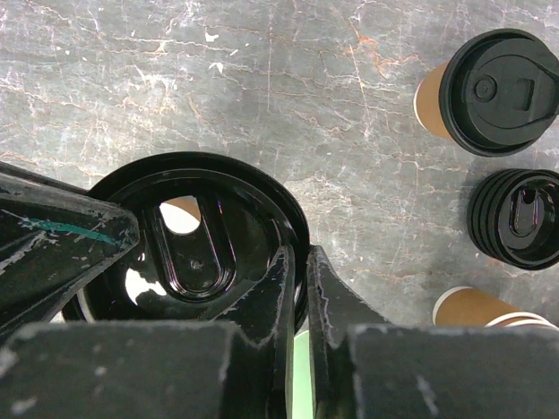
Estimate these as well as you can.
1. Along the viewing direction, how far away is point (480, 28)? Use a full sentence.
The z-distance from the camera to point (480, 28) is 34.2 cm.
2. So how far away from us is point (369, 144) in this picture? Use a full sentence.
The depth of point (369, 144) is 35.9 cm.
3. How far is point (318, 81) away from point (63, 177)? Use a full sentence.
The distance from point (318, 81) to point (63, 177) is 24.1 cm.
4. What distance is point (358, 317) from the camera at? Use a full sentence.
In this image, the depth of point (358, 317) is roughly 8.0 cm.
5. what depth is point (63, 177) at
Use a full sentence.
Point (63, 177) is at a depth of 35.3 cm.
6. Find the distance between point (259, 99) and the camera. Use a full sentence.
Point (259, 99) sits 34.7 cm from the camera.
7. How much distance lies between point (369, 144) and point (259, 99), point to point? Use a full sentence.
distance from point (369, 144) to point (259, 99) is roughly 10.9 cm
8. Estimate the camera's range to point (73, 80). Use a full sentence.
The camera depth at point (73, 80) is 33.7 cm.
